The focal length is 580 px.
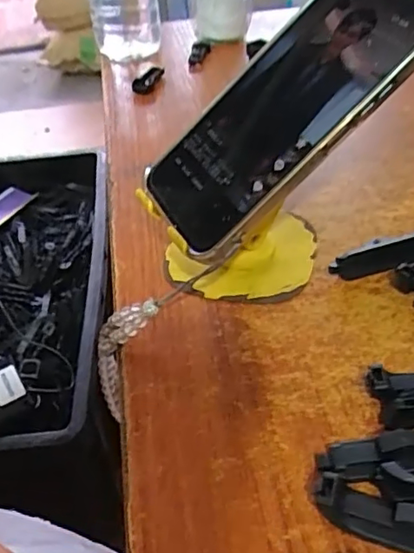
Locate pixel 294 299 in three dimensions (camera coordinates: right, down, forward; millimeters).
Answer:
(51, 13, 335)

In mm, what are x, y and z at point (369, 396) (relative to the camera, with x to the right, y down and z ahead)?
(79, 58, 282)

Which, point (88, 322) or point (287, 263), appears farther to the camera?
point (88, 322)

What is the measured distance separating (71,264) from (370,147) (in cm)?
54.7

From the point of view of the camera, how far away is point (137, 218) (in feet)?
1.292

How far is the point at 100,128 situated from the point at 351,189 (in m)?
1.460

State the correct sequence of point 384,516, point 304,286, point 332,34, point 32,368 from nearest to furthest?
point 384,516 → point 332,34 → point 304,286 → point 32,368

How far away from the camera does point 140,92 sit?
52.5 centimetres

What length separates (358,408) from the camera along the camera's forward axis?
278 millimetres

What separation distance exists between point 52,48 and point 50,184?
3.949 feet

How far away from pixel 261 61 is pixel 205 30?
12.71 inches

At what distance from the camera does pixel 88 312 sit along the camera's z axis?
2.372 ft

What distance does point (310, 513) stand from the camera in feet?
0.794

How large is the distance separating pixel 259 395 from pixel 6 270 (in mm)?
695

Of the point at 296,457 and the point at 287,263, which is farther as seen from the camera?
the point at 287,263

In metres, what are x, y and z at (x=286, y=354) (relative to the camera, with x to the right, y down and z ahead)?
(0.042, 0.041, 0.304)

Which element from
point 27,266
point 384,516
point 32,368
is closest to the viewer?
point 384,516

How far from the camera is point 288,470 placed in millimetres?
256

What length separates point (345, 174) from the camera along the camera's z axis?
0.422 meters

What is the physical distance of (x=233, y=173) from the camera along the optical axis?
0.301 m

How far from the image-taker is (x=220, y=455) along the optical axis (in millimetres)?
263

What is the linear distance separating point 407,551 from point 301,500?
45mm

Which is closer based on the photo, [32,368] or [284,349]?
[284,349]
